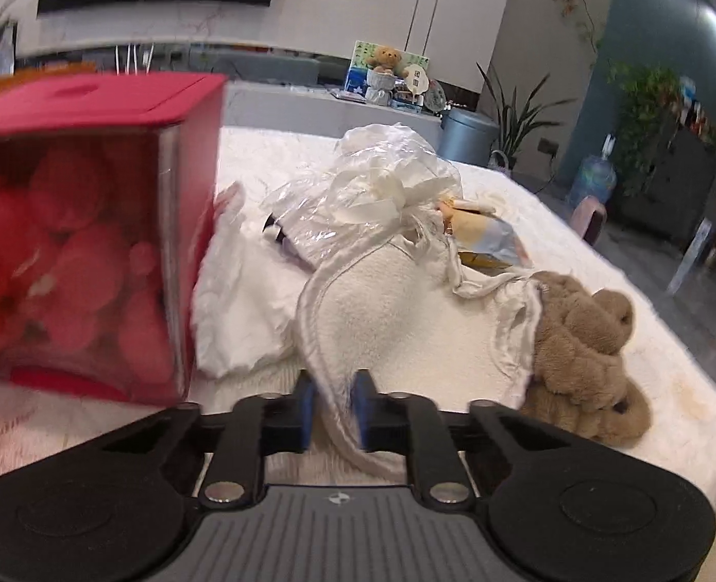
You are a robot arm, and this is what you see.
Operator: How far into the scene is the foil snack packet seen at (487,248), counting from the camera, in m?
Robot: ~0.286 meters
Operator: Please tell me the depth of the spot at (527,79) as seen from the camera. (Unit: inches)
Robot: ~71.2 inches
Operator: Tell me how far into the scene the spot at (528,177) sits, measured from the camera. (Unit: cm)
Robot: ~222.4 centimeters
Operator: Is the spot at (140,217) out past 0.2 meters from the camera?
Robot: no
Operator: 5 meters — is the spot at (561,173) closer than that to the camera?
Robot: yes
